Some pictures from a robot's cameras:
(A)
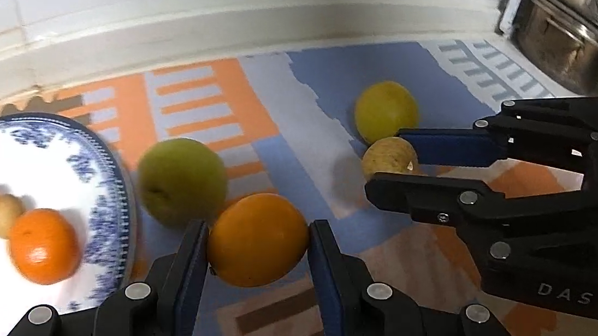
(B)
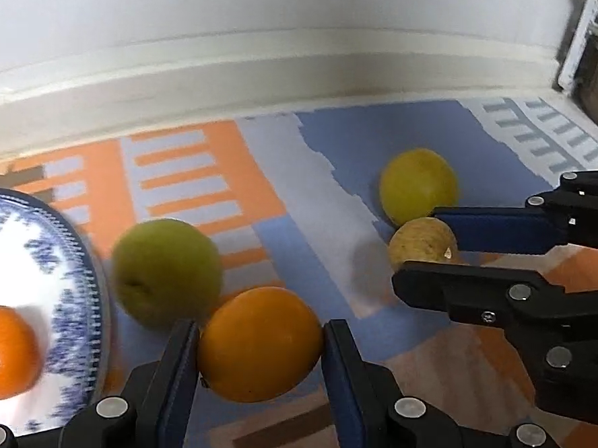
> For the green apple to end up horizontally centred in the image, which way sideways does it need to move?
right
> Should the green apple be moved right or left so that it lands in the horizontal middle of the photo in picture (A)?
right
